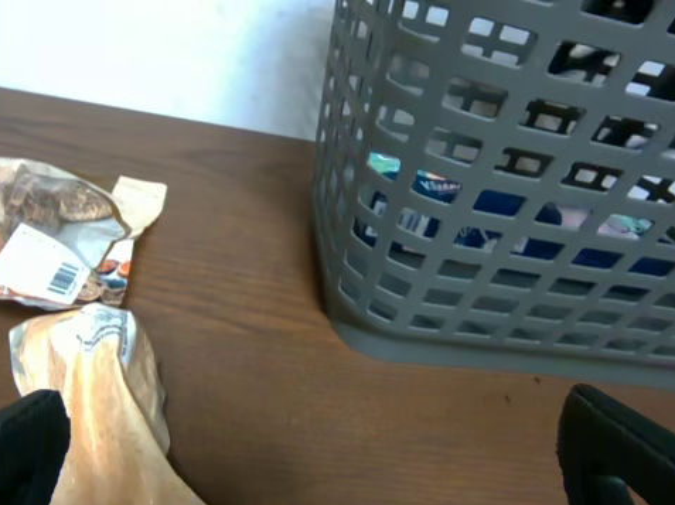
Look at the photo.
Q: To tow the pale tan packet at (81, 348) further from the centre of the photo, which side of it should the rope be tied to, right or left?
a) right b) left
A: b) left
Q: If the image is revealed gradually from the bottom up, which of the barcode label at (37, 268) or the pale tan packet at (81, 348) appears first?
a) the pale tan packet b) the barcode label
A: a) the pale tan packet
